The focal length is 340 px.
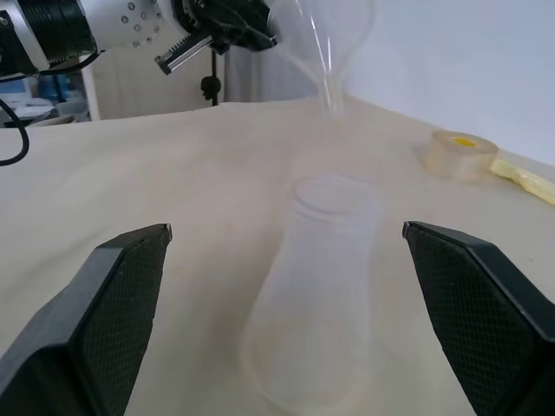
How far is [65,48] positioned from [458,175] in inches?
19.67

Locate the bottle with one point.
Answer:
(323, 304)

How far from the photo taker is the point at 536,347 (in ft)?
0.182

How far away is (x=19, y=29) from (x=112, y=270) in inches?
11.40

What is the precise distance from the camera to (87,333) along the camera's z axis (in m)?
0.057

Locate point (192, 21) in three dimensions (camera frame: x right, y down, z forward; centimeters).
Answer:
(-6.5, -15.2, 27.7)

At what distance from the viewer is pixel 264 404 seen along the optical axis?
0.649ft

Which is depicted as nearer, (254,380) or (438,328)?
(438,328)

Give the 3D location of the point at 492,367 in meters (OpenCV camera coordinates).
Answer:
(0.042, 0.030, 0.064)

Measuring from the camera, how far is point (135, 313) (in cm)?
7.5

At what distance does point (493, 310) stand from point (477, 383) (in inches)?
0.64

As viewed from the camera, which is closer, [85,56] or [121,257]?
[121,257]

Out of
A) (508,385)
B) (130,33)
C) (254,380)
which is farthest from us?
(130,33)

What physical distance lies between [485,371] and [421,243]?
36 millimetres

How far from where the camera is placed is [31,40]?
0.867ft

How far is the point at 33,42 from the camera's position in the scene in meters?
0.265

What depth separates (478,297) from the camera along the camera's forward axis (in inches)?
2.67

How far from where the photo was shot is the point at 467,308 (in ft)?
0.232
